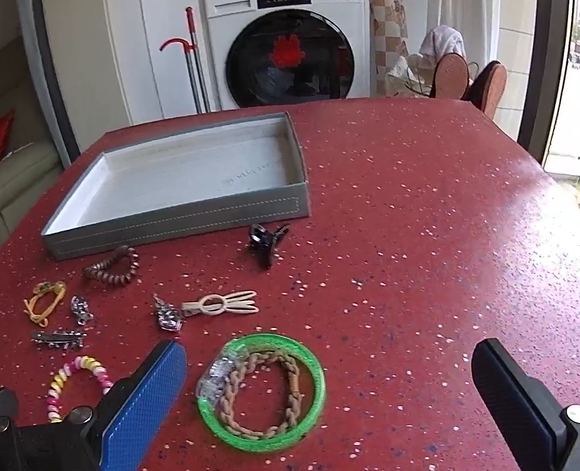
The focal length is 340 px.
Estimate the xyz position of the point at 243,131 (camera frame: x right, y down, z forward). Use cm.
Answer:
(-6.8, -14.8, 46.4)

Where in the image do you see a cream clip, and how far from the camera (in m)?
[227,304], 0.238 m

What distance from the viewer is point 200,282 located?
0.266 m

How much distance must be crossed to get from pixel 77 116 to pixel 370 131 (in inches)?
42.45

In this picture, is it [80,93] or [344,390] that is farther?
[80,93]

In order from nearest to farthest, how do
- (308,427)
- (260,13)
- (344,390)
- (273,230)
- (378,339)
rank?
(308,427) → (344,390) → (378,339) → (273,230) → (260,13)

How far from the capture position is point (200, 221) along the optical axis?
1.003 ft

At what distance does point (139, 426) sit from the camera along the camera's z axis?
0.246 ft

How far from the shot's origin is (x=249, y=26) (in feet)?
3.542

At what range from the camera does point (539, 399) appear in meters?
0.060

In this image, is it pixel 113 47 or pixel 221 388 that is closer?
pixel 221 388

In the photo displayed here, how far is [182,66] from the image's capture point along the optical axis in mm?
1193

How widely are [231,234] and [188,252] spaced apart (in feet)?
0.141

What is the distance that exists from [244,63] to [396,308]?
1217mm

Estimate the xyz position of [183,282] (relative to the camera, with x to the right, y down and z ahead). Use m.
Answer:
(-0.088, 0.038, 0.267)

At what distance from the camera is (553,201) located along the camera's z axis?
29.2 centimetres

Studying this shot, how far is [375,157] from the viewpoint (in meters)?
0.395

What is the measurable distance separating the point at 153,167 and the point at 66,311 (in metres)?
0.250

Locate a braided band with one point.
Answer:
(260, 399)
